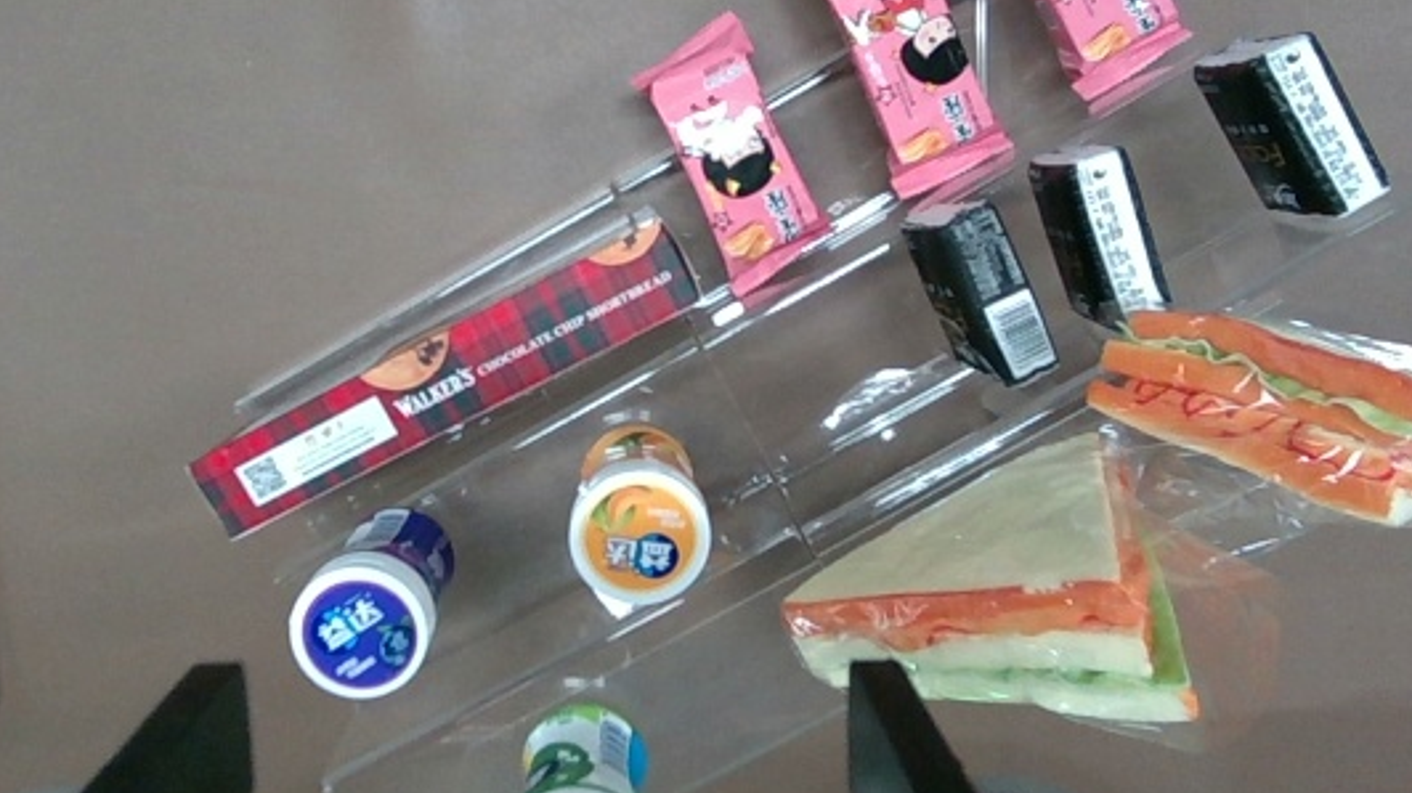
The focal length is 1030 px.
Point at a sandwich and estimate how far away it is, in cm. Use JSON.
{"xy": [1339, 417], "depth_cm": 32.0}
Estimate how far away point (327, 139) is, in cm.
54.6
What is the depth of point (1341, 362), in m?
0.323
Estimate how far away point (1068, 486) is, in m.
0.372
